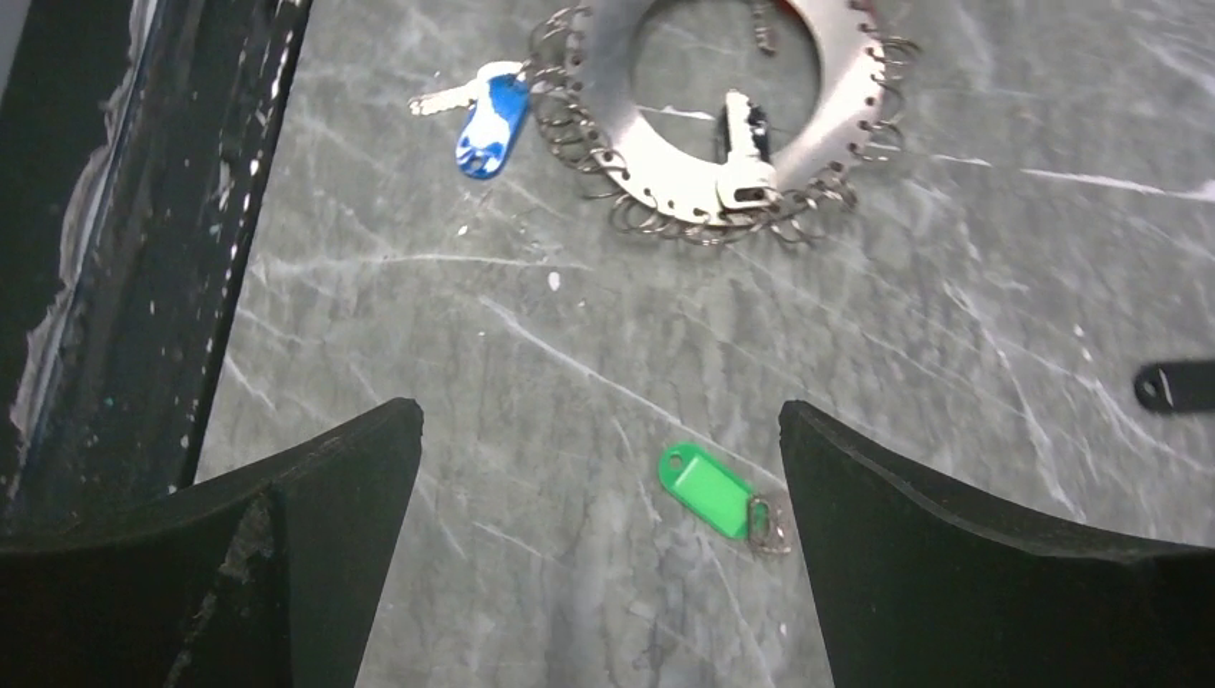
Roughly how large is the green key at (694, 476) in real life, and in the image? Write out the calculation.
True size ~ 4.4 cm
Endpoints: (664, 453), (748, 520)
Size in pixels = sqrt((748 - 664)**2 + (520 - 453)**2) = 107 px
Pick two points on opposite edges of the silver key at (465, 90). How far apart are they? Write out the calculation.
True size ~ 5.3 cm
Endpoints: (415, 114), (521, 65)
Size in pixels = sqrt((521 - 415)**2 + (114 - 65)**2) = 117 px
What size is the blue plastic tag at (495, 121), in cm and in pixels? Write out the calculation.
True size ~ 4.9 cm
Endpoints: (468, 175), (517, 78)
Size in pixels = sqrt((517 - 468)**2 + (175 - 78)**2) = 109 px
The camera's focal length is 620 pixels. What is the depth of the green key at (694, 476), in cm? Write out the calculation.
Distance from the camera = focal length * true size / size in pixels = 620 * 4.4 / 107 = 25.5 cm
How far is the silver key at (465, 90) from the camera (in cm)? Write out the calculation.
Distance from the camera = focal length * true size / size in pixels = 620 * 5.3 / 117 = 28.1 cm
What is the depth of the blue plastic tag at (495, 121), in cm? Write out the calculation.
Distance from the camera = focal length * true size / size in pixels = 620 * 4.9 / 109 = 27.9 cm
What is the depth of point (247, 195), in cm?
27.2
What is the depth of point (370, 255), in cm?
26.9
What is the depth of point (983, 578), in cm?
6.6
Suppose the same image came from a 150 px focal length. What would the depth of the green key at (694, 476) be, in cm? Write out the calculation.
Distance from the camera = focal length * true size / size in pixels = 150 * 4.4 / 107 = 6.2 cm
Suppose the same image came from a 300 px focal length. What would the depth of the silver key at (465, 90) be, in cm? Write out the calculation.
Distance from the camera = focal length * true size / size in pixels = 300 * 5.3 / 117 = 13.6 cm
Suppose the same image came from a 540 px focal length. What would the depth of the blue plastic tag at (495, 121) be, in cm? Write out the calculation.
Distance from the camera = focal length * true size / size in pixels = 540 * 4.9 / 109 = 24.3 cm
